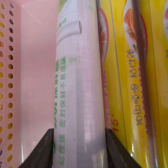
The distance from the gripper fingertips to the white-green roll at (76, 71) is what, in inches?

2.3 inches

